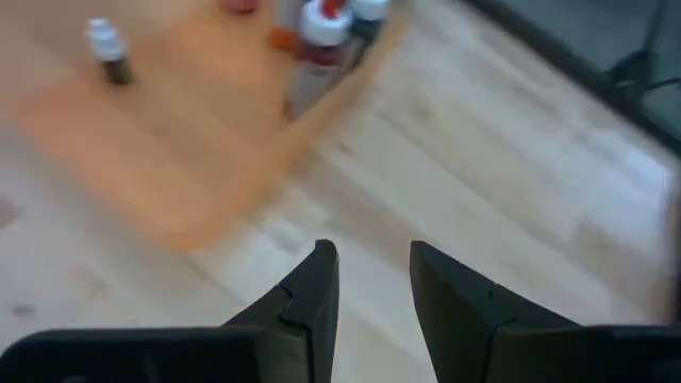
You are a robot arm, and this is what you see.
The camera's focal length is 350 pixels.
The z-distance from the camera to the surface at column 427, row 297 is 89 mm.
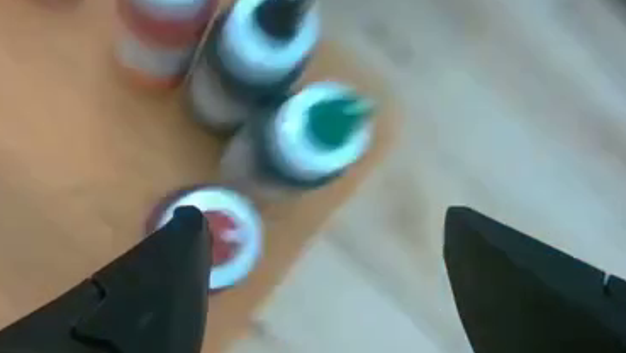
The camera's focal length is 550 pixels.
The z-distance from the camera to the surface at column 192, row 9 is 169 mm.
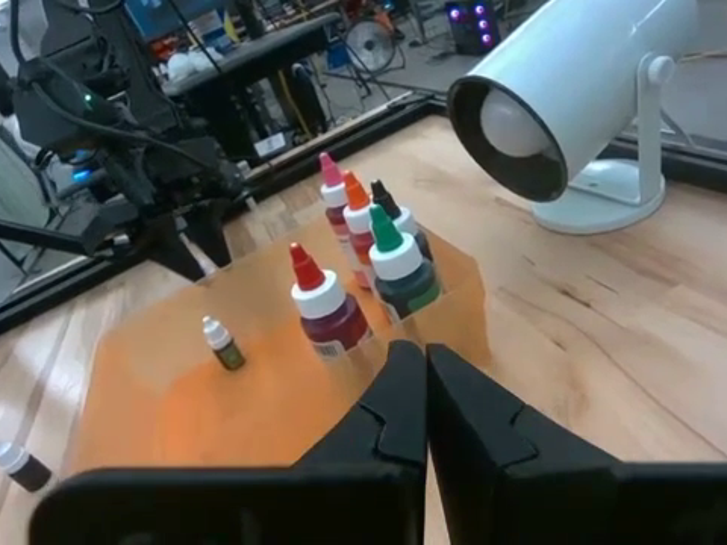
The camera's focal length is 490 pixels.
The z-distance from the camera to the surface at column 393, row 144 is 720 mm.
